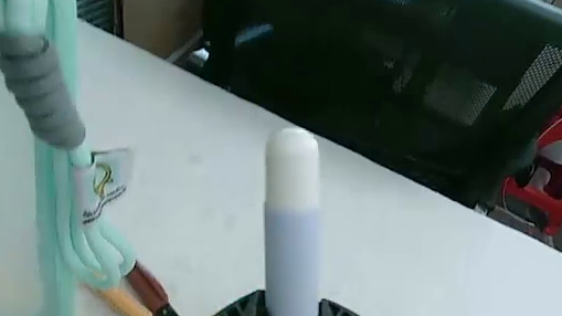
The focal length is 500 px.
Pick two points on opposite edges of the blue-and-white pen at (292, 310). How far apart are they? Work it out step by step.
Real span ~ 1.3 cm
Edge pixels: (268, 310), (317, 310)
Span in the image = 317 - 268 = 49 px
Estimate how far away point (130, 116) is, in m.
0.496
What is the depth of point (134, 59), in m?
0.575
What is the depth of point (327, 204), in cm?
50.1
